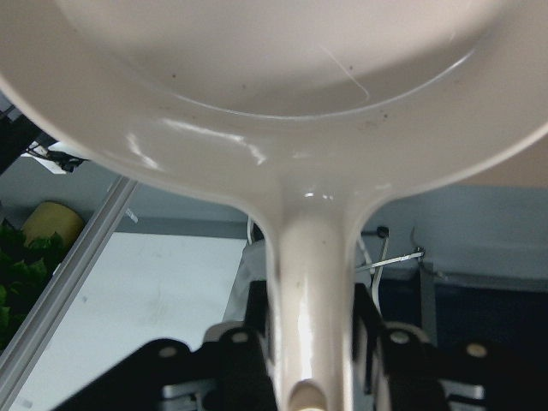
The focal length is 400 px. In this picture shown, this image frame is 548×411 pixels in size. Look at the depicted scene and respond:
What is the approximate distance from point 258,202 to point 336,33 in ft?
0.271

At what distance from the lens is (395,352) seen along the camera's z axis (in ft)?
0.331

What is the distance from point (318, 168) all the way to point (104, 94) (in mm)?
90

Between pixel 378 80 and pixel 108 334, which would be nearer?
pixel 378 80

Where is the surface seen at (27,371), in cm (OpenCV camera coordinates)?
(-42.9, 28.3, 67.5)

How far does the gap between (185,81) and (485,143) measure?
12.5cm

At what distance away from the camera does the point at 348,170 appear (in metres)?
0.164

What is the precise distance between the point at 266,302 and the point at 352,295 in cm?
2.9

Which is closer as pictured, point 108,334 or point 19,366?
point 19,366

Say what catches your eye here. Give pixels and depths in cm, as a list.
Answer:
- dustpan (282, 104): 18.3 cm

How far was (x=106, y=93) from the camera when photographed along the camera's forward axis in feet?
0.521

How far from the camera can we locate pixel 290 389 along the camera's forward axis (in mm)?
136

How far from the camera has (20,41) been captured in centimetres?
13.7

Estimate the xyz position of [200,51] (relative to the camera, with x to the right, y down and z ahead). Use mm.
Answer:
(-35, -66, 174)

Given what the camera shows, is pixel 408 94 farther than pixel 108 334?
No

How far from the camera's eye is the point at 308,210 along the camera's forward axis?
0.152 meters

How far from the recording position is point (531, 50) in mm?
152

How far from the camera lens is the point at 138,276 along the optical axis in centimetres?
186.8
